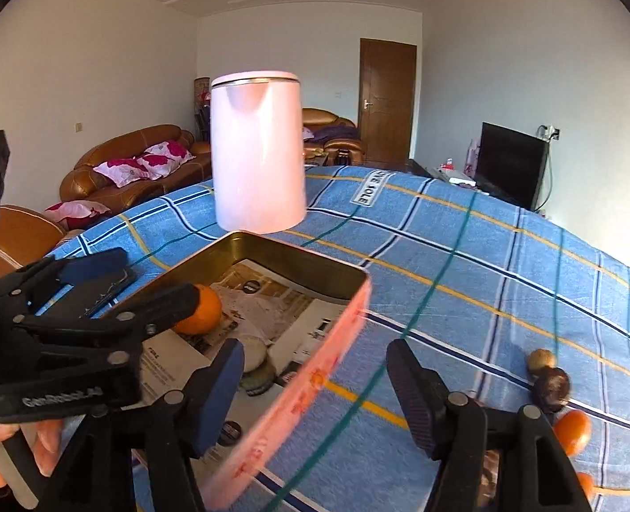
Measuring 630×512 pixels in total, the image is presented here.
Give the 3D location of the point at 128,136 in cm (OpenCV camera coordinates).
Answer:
(-193.1, -128.6, 216.0)

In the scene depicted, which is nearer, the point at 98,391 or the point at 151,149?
the point at 98,391

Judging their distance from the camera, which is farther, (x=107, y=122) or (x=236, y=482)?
(x=107, y=122)

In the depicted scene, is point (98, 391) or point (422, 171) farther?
point (422, 171)

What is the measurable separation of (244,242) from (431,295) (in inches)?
7.76

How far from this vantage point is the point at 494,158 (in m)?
1.525

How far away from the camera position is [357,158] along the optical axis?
3.125 metres

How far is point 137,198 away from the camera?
65.58 inches

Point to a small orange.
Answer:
(573, 426)

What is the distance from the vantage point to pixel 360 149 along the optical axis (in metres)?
3.115

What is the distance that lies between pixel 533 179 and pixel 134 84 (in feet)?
12.981

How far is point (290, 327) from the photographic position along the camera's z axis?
0.218 m

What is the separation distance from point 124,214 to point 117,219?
0.020 m

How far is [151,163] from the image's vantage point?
6.853ft

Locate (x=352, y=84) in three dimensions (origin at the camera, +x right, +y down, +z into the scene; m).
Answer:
(0.559, -2.621, 3.524)

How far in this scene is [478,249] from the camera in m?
0.311

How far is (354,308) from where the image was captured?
18.2 centimetres

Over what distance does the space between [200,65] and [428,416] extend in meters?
4.950
